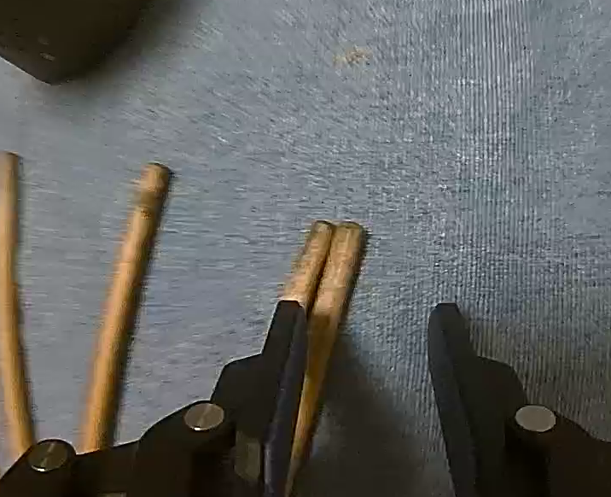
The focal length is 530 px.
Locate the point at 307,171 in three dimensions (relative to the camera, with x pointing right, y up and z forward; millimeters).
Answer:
(1, 22, 149)

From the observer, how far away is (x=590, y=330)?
121mm

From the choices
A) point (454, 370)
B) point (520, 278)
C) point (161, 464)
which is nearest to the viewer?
point (161, 464)

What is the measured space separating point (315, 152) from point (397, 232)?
3.3 cm

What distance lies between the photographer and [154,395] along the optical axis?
0.509 ft

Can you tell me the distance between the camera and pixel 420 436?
13.1 centimetres

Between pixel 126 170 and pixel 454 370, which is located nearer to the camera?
pixel 454 370

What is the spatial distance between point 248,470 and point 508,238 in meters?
0.090

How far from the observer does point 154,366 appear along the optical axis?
0.157 m

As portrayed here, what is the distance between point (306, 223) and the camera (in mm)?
147

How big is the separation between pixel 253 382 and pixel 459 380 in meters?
0.038

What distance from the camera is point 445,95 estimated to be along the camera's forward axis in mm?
140

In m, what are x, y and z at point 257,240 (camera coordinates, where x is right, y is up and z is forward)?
(-0.014, 0.002, 0.151)

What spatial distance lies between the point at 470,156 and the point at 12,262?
167 mm

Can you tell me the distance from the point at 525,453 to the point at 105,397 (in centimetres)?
13.1

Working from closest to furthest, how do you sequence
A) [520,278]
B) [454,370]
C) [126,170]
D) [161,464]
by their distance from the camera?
[161,464] → [454,370] → [520,278] → [126,170]

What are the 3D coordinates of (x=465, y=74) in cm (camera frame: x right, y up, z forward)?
(4.5, 4.9, 13.9)

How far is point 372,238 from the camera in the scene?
14.1 cm

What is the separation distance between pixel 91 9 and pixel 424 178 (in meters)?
0.128

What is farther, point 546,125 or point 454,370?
point 546,125

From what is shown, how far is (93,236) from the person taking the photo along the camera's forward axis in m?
0.169

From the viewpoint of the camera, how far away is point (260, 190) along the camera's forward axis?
0.501 ft

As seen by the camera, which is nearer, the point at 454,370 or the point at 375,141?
the point at 454,370
